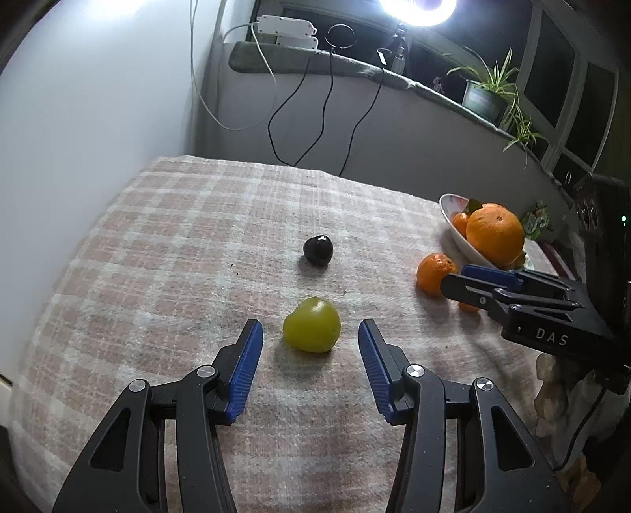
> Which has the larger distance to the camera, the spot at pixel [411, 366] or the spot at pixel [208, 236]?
the spot at pixel [208, 236]
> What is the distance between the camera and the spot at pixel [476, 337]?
17.4 centimeters
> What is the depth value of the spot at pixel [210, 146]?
52.0 centimeters
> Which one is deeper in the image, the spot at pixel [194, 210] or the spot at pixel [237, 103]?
the spot at pixel [237, 103]
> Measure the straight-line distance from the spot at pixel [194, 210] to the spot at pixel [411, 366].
21.8 centimeters
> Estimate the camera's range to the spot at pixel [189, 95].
35.4 centimeters
